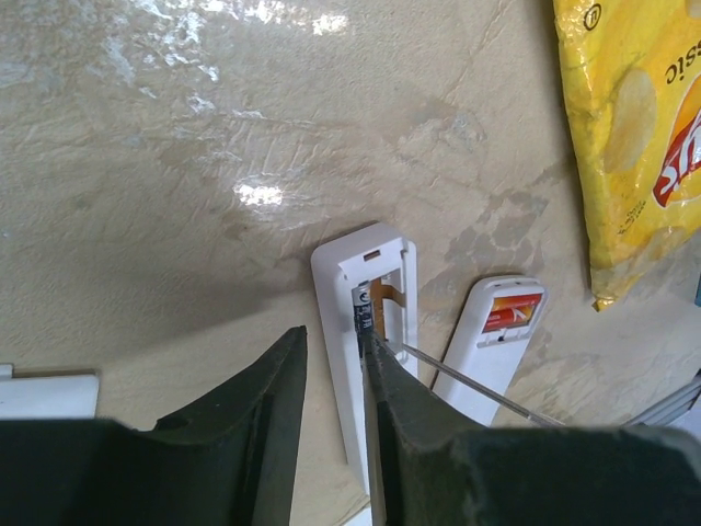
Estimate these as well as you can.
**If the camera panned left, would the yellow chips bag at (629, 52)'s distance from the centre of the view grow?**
yes

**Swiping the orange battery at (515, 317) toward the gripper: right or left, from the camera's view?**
left

